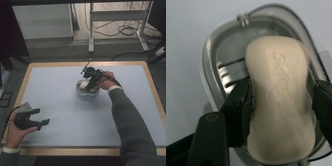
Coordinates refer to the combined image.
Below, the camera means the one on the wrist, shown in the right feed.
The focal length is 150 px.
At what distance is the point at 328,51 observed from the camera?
16.9 centimetres

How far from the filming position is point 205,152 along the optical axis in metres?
0.052

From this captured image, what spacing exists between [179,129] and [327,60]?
7.04 inches

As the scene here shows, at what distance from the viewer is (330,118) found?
2.78 inches

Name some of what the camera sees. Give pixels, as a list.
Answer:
- dish [210, 69]
- slotted metal insert [231, 70]

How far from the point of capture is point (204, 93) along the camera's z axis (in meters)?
0.165

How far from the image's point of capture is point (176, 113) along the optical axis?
16.4 centimetres

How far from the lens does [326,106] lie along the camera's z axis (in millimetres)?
74

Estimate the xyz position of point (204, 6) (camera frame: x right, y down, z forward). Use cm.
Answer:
(-4.9, -8.5, 17.5)

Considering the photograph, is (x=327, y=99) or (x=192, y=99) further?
(x=192, y=99)

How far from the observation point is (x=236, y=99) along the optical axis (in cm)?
7.8

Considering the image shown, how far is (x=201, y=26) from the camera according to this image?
6.79 inches

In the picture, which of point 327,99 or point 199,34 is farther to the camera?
point 199,34

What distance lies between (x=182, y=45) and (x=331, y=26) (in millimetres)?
173

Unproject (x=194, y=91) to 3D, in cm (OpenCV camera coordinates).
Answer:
(-5.6, 0.9, 16.6)
